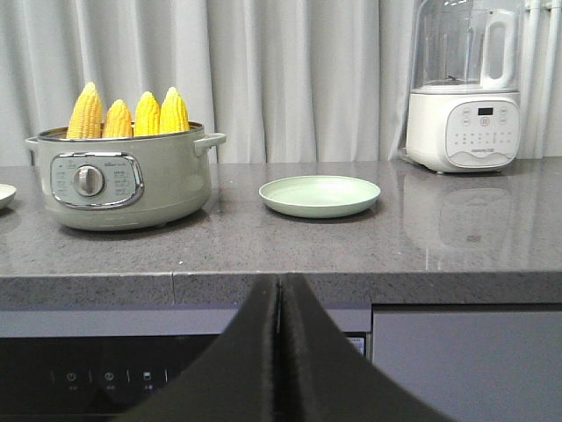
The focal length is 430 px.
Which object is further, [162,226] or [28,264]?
[162,226]

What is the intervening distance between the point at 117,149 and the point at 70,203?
3.76 inches

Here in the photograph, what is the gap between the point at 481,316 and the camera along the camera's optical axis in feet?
1.661

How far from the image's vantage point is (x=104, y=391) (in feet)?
1.797

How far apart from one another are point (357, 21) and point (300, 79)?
7.20 inches

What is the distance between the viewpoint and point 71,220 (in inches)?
23.28

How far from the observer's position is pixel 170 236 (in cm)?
60.0

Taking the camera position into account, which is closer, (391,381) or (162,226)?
(391,381)

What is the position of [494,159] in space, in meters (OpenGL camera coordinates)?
(0.428, 0.077, -0.884)

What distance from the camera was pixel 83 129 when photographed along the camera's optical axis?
680mm

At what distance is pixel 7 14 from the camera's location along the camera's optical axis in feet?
3.453

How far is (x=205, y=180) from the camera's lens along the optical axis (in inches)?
26.45

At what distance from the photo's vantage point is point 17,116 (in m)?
1.099

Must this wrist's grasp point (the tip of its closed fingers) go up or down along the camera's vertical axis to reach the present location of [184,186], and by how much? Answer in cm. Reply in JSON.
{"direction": "up", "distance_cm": 4.6}

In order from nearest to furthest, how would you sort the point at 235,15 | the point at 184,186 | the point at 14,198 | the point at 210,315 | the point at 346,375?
the point at 346,375, the point at 210,315, the point at 184,186, the point at 14,198, the point at 235,15

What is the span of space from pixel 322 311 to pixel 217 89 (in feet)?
3.400

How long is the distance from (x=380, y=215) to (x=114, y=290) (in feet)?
1.277

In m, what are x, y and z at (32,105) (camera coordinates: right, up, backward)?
(-0.629, 0.234, -1.109)

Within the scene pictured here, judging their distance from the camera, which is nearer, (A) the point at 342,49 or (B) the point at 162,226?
(B) the point at 162,226

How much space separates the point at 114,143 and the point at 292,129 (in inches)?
23.16

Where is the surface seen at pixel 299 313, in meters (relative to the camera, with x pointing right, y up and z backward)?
(0.004, -0.025, -0.094)

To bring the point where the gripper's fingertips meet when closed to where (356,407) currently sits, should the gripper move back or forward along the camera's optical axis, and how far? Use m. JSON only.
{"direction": "back", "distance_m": 0.059}

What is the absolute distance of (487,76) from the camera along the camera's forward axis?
2.959ft

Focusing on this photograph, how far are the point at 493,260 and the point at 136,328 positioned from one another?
42.3cm

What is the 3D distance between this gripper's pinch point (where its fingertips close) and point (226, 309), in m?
0.407

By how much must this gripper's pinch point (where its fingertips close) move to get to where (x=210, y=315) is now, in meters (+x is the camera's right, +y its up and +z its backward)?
(-0.084, -0.108, -0.393)

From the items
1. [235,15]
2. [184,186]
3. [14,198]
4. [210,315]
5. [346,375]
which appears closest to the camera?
[346,375]
